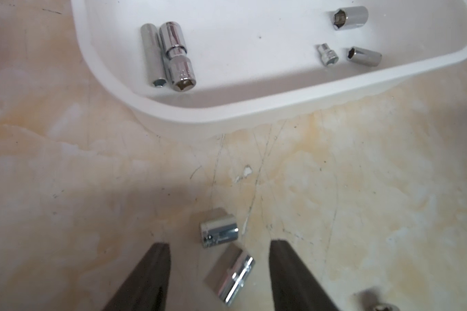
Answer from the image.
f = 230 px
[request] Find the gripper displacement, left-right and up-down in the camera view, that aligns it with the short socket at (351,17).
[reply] right 119 mm; up 73 mm
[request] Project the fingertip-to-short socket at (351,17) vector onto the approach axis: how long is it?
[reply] 162 mm
